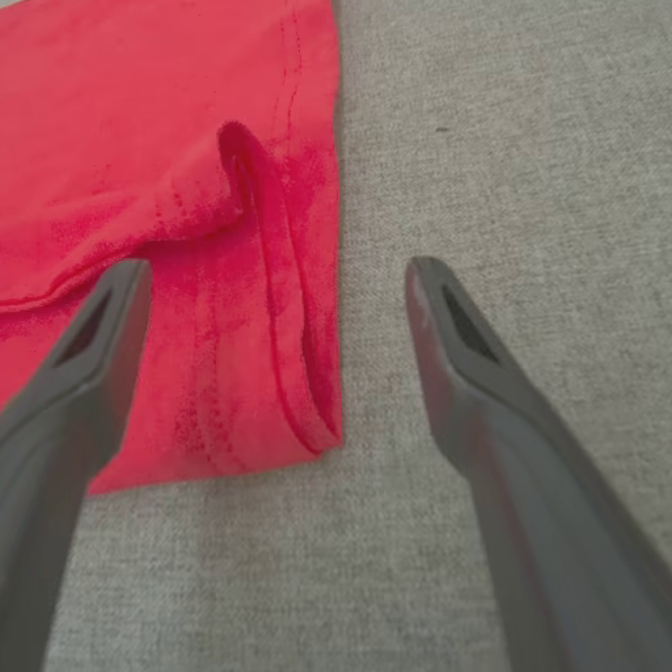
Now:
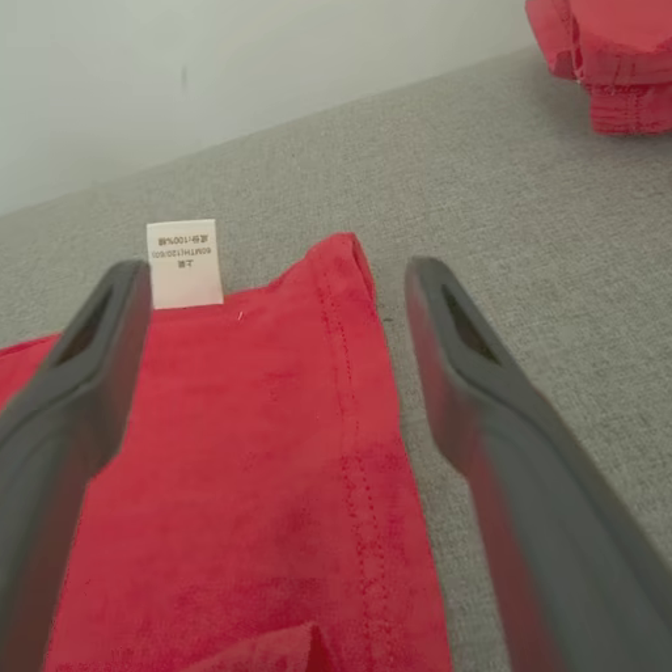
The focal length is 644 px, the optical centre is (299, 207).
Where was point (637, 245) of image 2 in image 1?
out of view
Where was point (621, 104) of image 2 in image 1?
out of view
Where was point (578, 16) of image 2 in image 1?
out of view
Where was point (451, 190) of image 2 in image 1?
out of view
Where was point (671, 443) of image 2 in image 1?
out of view
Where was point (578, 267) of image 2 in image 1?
out of view
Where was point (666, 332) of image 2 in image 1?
out of view
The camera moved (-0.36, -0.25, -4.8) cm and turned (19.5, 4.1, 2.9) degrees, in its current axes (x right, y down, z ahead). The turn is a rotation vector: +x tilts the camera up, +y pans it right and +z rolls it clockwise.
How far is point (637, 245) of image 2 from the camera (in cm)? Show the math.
Match in image 1: out of view, so can't triangulate
Depth by eye ≈ 20.0 cm
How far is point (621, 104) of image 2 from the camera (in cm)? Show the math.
Match in image 1: out of view, so can't triangulate
Depth by eye ≈ 22.8 cm
